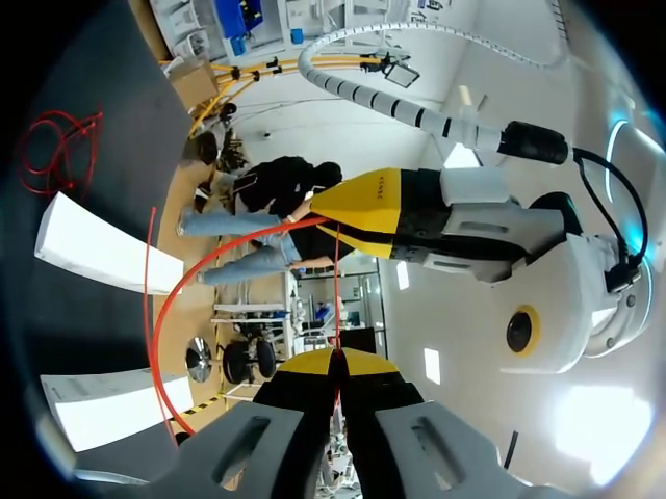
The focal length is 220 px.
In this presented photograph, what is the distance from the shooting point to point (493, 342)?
1.663m

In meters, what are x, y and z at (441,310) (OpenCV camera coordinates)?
(1.505, 0.817, 2.887)

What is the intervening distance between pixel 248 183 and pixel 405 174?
64.67 inches

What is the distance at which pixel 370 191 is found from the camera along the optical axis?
3.84 inches

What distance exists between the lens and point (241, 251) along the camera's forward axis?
7.982 feet

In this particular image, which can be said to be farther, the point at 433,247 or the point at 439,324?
the point at 439,324

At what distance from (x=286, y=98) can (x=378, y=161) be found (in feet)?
5.899

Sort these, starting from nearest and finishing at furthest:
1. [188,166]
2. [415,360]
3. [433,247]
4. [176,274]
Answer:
[433,247] < [176,274] < [188,166] < [415,360]

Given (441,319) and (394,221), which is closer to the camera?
(394,221)

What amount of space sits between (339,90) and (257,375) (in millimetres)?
3080

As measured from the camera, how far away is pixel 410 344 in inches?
163.34

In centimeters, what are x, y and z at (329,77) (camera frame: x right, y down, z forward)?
(-0.4, -8.4, 7.9)

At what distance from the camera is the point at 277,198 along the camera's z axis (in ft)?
5.174

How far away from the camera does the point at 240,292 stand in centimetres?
238.6

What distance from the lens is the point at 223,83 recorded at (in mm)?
1109

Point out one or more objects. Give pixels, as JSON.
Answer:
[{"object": "red strap", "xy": [179, 282]}]

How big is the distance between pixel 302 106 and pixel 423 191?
2538 millimetres

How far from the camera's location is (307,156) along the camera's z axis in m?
2.923
